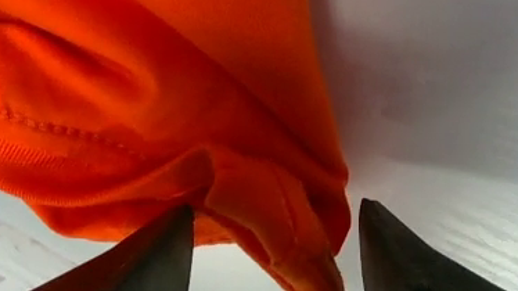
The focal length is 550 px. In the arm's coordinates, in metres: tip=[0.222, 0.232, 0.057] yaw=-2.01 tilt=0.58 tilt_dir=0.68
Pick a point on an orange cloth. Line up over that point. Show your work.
Orange cloth: pixel (78, 3)
Spot straight below the gripper: (275, 213)
Offset right in the image ≈ -0.044 m
Offset up in the image ≈ 0.056 m
Image right, in the arm's axes = (cos(yaw), sin(yaw)) = (cos(-2.01), sin(-2.01)) = (-0.425, -0.905)
Image up, in the arm's axes = (-sin(yaw), cos(yaw)) = (0.905, -0.425)
Move = offset right × image right + offset up × image up = -0.044 × (-0.425, -0.905) + 0.056 × (0.905, -0.425) = (0.069, 0.016) m
Target = tip + move = (0.222, 0.232) + (0.069, 0.016) = (0.291, 0.248) m
Length of the move = √(0.069² + 0.016²) = 0.071 m
Already lined up (within 0.02 m)? 0.071 ≥ 0.02, so no
